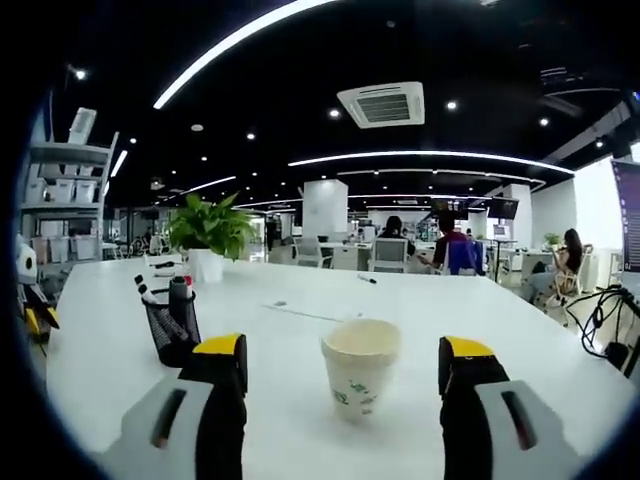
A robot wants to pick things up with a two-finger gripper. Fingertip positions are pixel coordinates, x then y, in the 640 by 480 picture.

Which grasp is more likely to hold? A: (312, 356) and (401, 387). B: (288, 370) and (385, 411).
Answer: A

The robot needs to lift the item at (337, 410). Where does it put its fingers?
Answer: [[313, 359], [408, 363]]

